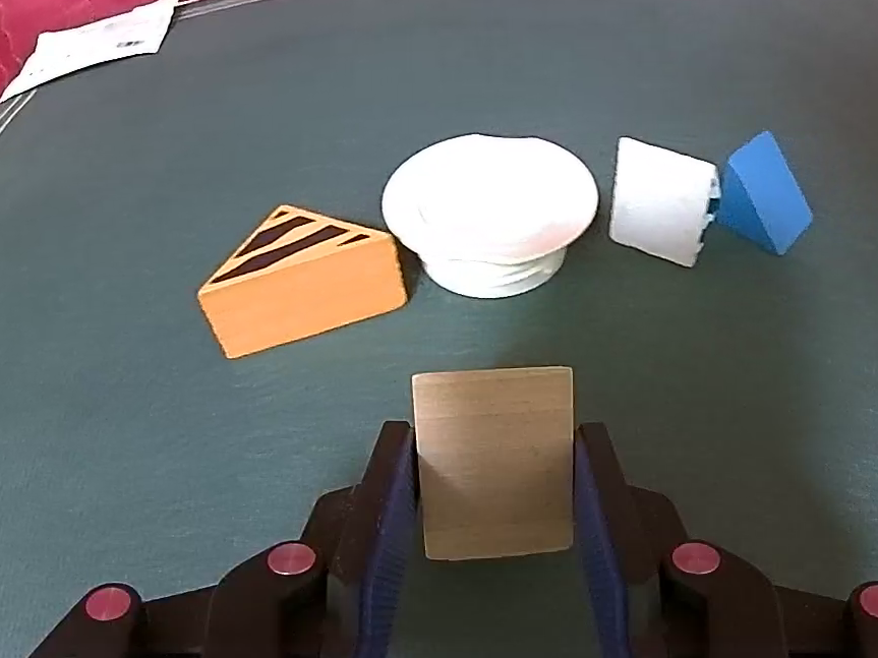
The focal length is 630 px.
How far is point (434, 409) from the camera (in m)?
0.11
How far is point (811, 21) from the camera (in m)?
0.36
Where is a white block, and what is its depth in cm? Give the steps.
Position in the image: (659, 203)
Opposite edges: (612, 188), (712, 219)
Apparent span = sqrt((712 - 612)^2 + (219 - 188)^2) = 105 px
Physical span: about 3.2 cm
Depth = focal length * physical span / apparent span = 630 * 3.2 / 105 = 19.2 cm
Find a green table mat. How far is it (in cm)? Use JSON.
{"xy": [90, 478], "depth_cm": 14.6}
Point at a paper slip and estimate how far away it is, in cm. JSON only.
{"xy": [100, 51], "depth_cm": 37.8}
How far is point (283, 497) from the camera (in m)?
0.14
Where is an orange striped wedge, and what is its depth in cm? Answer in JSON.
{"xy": [303, 285], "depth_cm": 17.1}
